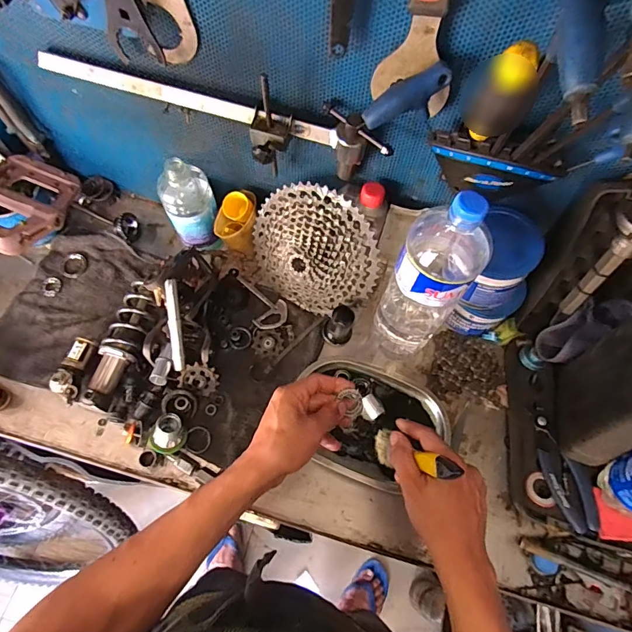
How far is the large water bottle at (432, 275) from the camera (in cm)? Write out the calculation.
Edge pixels: (485, 198), (377, 346)
True size ≈ 22.6 cm
Size in pixels = √((485 − 377)² + (346 − 198)²) = 183 px
Focal length ≈ 430 px
Distance from the camera = focal length × true size / size in pixels = 430 × 22.6 / 183 = 53.1 cm
